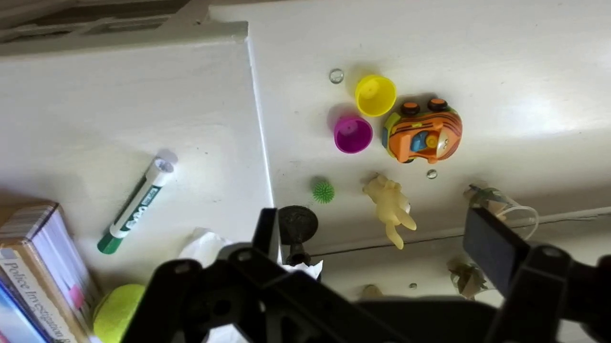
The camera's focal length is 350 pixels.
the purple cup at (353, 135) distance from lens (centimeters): 54.7
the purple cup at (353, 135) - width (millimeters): 60
